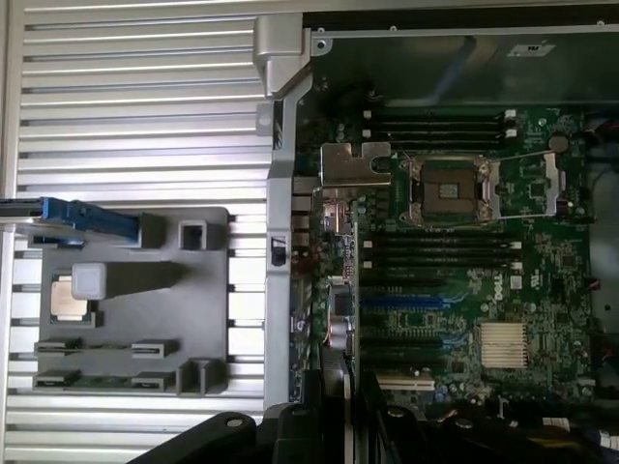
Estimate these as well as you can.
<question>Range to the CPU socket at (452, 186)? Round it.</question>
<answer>That's 40 centimetres.</answer>
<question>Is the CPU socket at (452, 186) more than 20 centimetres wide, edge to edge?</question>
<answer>Nope.</answer>
